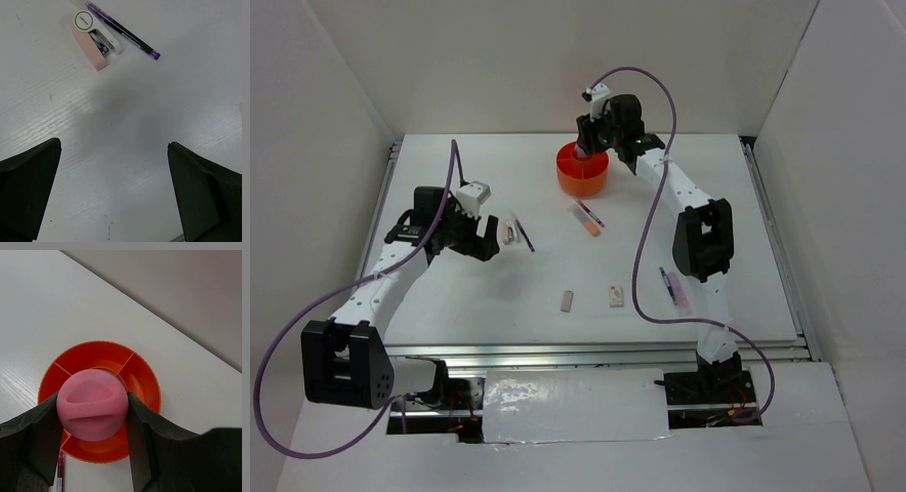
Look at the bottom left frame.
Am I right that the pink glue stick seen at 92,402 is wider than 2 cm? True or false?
True.

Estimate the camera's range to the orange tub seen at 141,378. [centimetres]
In camera coordinates, the orange tub seen at 141,378 has a depth of 27.9 cm.

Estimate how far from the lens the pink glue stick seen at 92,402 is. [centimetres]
The estimated depth of the pink glue stick seen at 92,402 from the camera is 11.4 cm.

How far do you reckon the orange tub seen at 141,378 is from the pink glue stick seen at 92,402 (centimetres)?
distance from the orange tub seen at 141,378 to the pink glue stick seen at 92,402 is roughly 17.5 cm

